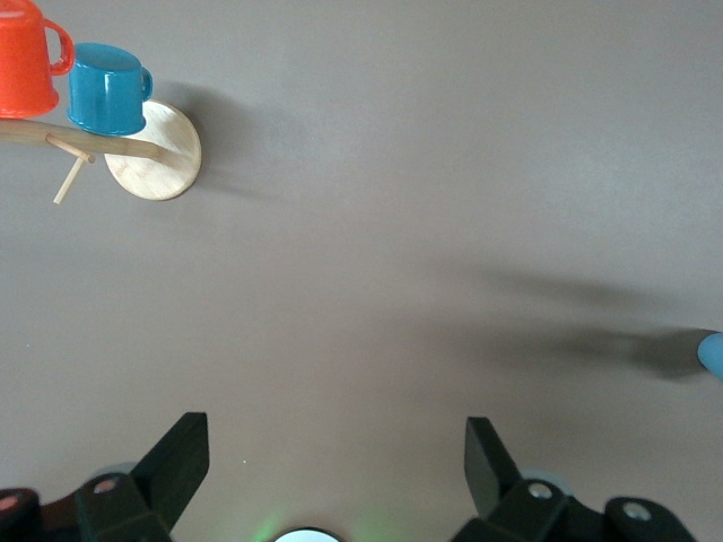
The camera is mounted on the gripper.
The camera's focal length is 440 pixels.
| the orange mug at (26, 59) side-to-side offset from the fingertips (inches; positive means right) | -9.4 |
| fingertips to the teal mug at (106, 87) (inches) | 17.4 |
| the orange mug at (26, 59) ahead of fingertips along the gripper's axis (inches) | 6.9 |
| the orange mug at (26, 59) vertical displacement from gripper boresight, wrist camera (inches; count down as positive) | -8.2 |
